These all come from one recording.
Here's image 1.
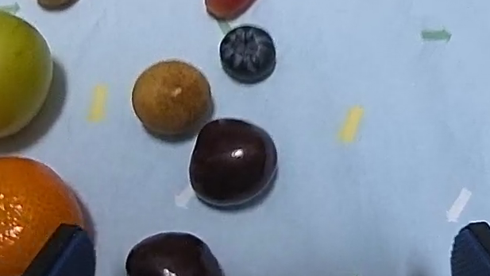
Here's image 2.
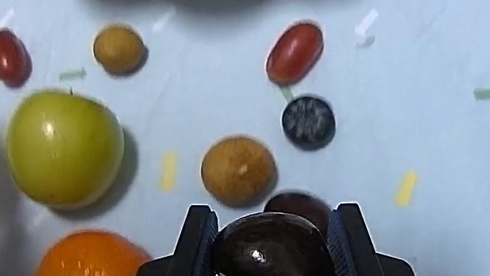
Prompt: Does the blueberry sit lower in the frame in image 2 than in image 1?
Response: yes

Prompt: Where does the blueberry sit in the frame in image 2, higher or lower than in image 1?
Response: lower

